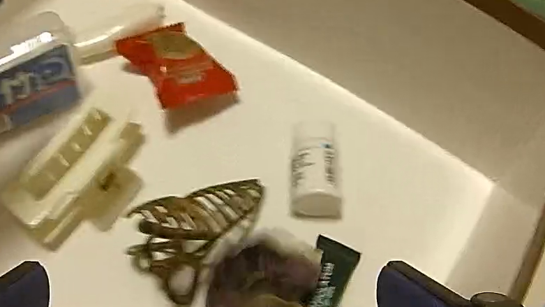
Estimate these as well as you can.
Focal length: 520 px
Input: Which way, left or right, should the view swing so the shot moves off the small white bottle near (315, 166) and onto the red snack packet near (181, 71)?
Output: Left.
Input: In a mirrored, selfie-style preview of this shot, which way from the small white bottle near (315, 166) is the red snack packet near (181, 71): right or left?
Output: Right.
